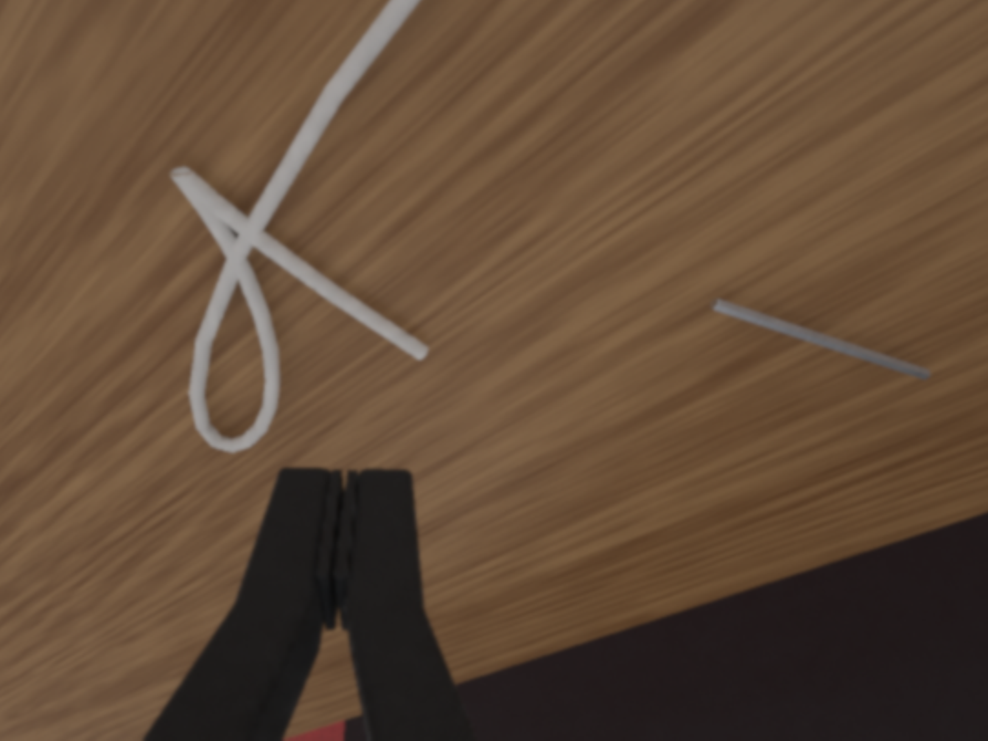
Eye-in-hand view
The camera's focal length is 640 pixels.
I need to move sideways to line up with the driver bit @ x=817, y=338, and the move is 0.120 m to the right.
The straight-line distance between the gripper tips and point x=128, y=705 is 0.388 m.
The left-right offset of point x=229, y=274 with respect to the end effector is 0.037 m to the left.
